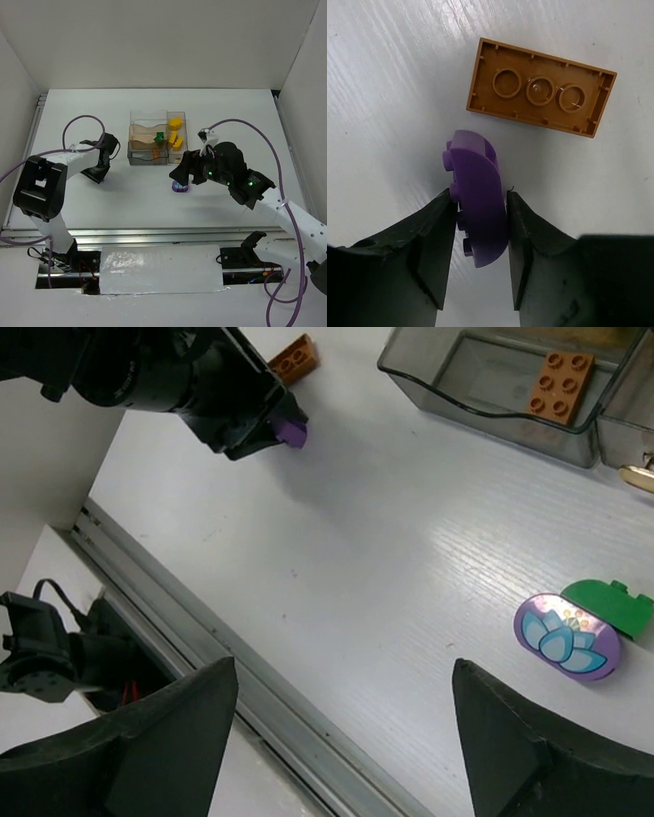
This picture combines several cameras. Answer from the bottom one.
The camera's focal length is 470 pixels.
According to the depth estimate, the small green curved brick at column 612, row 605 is 0.26 m from the camera.
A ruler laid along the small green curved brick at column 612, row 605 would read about 0.04 m.
